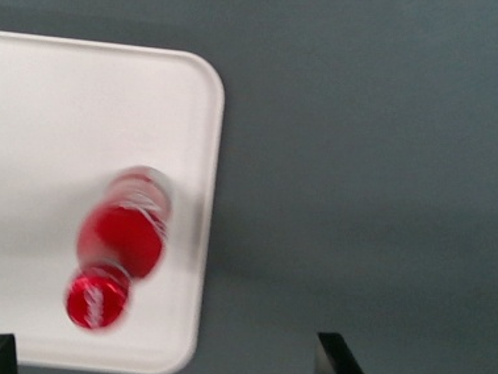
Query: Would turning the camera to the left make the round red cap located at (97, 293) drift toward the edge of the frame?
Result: No.
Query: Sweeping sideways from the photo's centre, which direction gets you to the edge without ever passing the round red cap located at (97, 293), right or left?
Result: Right.
